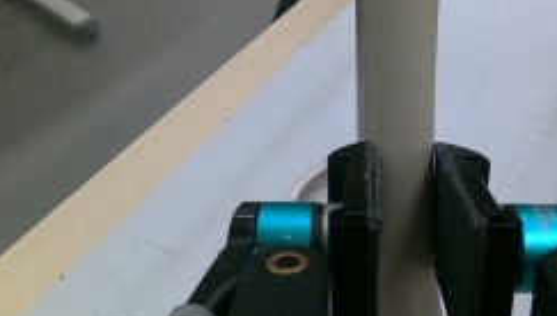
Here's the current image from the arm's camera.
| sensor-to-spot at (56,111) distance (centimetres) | 151.9 |
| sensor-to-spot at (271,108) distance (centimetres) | 51.2 |
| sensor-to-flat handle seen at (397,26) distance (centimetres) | 9.2 |
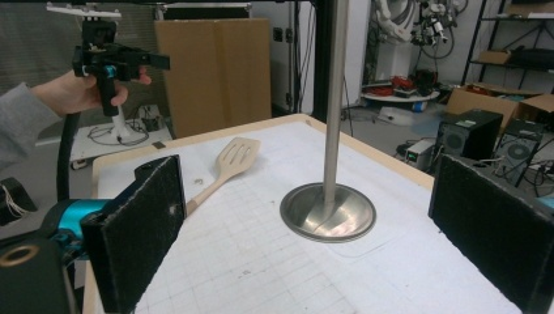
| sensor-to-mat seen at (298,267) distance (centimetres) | 34.5 |
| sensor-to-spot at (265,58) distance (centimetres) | 210.4 |
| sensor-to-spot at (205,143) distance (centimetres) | 69.5 |
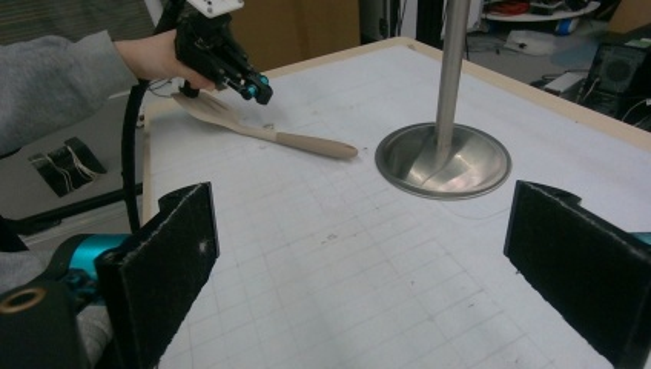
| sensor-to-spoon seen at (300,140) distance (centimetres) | 42.0 |
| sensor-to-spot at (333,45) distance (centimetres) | 202.9 |
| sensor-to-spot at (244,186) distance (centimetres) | 38.1 |
